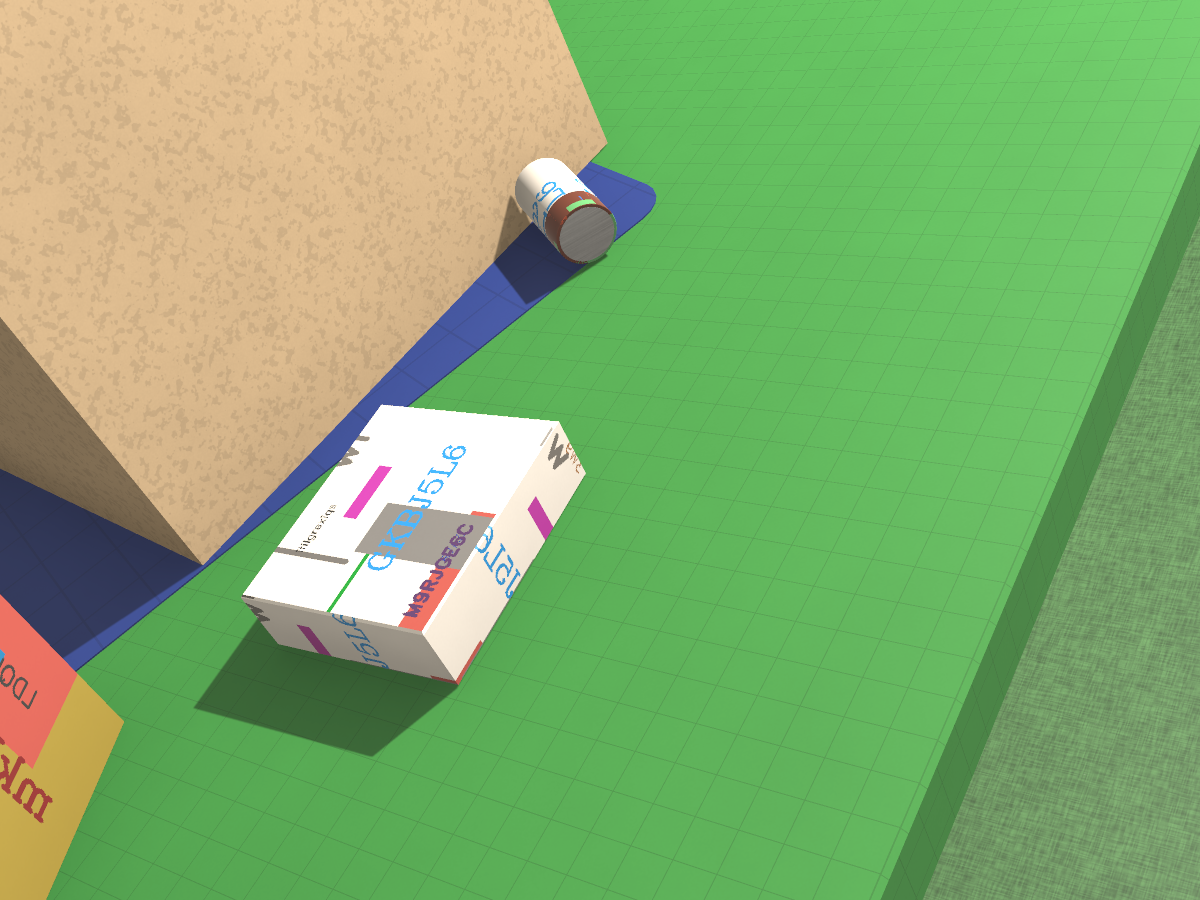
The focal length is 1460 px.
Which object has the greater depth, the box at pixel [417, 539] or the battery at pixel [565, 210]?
The battery.
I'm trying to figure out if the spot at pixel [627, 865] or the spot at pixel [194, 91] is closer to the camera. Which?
The spot at pixel [627, 865].
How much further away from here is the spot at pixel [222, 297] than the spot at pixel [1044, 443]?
Around 8.4 cm.
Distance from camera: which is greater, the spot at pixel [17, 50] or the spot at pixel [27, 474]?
The spot at pixel [27, 474].
